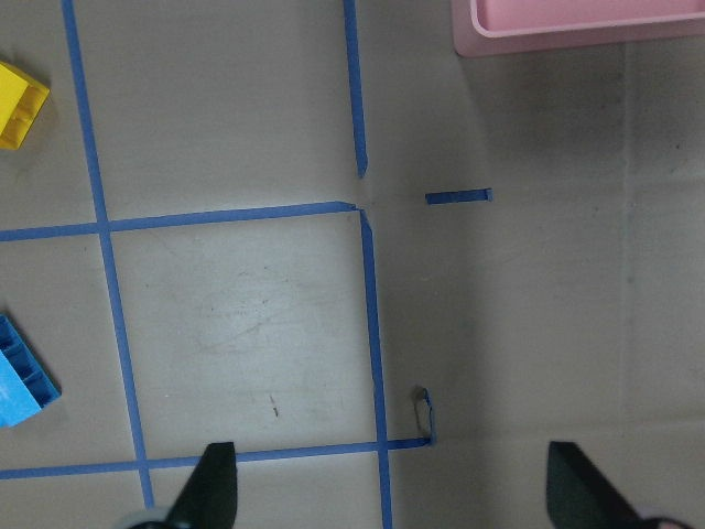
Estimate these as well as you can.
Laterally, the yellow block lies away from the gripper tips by 11.3 inches to the left.
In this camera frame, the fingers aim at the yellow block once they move up.
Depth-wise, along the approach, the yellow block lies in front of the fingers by 10.9 inches.
